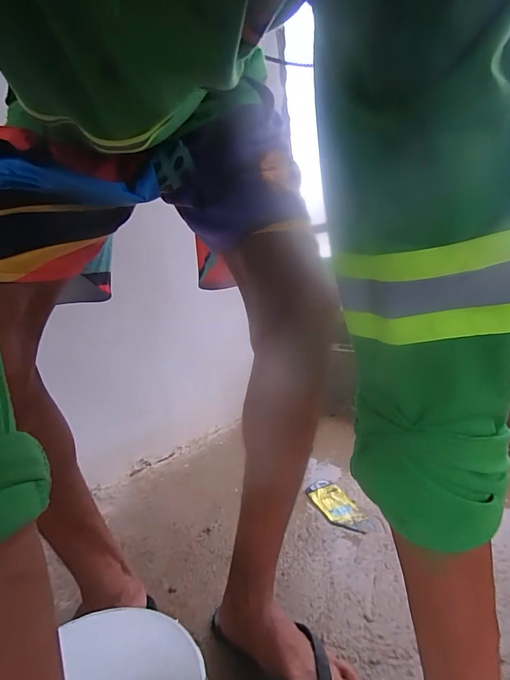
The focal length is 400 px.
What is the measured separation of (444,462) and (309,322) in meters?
0.28

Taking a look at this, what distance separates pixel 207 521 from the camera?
0.79 meters

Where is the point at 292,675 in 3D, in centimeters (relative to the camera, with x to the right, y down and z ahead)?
(4.2, 37.3, 44.2)

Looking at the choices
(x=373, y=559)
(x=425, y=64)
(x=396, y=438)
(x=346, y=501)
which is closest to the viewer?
(x=425, y=64)

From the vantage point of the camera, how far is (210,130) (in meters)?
0.47

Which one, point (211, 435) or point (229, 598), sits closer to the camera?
point (229, 598)

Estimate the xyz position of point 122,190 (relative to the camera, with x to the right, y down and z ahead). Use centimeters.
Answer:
(-15.2, -17.2, 45.5)

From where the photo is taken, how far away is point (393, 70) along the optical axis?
0.19m

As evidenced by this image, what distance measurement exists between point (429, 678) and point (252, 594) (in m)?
0.29

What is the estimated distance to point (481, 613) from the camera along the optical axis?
222 mm

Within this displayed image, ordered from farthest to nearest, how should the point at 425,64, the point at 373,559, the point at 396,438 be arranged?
1. the point at 373,559
2. the point at 396,438
3. the point at 425,64

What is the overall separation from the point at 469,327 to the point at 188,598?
2.040 feet

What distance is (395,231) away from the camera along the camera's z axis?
206 millimetres

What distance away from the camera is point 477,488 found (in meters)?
0.21

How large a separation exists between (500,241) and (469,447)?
10.8 centimetres

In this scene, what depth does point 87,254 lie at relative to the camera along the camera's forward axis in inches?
20.52

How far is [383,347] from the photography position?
23.6cm

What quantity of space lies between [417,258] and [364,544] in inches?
25.93

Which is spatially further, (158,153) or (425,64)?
(158,153)

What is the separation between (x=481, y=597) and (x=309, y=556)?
0.52 m

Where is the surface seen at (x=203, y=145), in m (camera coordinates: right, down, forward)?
(-0.061, -0.230, 0.469)

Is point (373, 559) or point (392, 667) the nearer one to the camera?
point (392, 667)

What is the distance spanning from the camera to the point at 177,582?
0.65 metres
